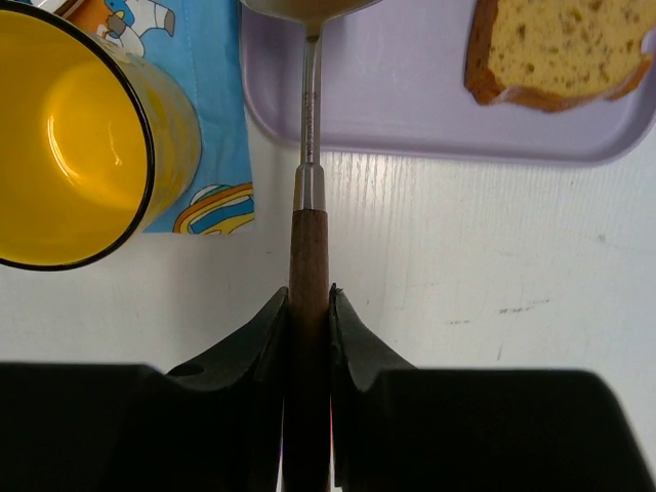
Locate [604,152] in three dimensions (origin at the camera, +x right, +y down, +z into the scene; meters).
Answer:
(0.157, -0.057, 0.226)

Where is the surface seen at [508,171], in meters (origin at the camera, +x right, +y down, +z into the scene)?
(0.104, -0.047, 0.231)

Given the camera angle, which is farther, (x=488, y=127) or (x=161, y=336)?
(x=161, y=336)

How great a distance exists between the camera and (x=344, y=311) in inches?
4.59

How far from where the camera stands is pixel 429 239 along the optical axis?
241 mm

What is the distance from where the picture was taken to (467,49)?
0.681ft

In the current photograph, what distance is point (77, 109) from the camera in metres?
0.201

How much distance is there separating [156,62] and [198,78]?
2.1 cm

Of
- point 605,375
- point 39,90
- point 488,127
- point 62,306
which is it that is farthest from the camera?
point 605,375

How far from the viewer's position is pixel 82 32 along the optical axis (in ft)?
0.408

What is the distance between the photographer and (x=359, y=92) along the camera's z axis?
0.212 meters

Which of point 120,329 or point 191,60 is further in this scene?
point 120,329

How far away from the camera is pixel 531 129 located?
0.726ft

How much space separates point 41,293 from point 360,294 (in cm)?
19.2

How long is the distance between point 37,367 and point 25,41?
0.555 feet

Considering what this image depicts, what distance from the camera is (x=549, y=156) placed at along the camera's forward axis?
0.226 m

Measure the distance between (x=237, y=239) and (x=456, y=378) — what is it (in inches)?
8.33
